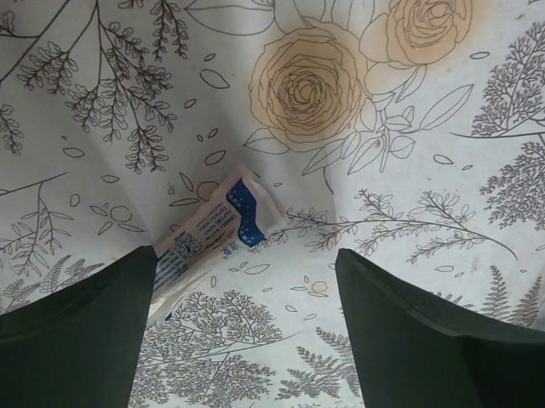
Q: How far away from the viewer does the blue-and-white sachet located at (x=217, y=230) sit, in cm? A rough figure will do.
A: 14cm
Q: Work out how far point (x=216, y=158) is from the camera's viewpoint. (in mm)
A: 132mm
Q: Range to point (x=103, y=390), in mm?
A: 94mm
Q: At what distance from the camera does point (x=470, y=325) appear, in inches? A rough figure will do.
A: 3in
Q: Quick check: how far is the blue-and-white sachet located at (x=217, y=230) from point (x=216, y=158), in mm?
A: 29mm
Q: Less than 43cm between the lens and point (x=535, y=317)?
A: yep
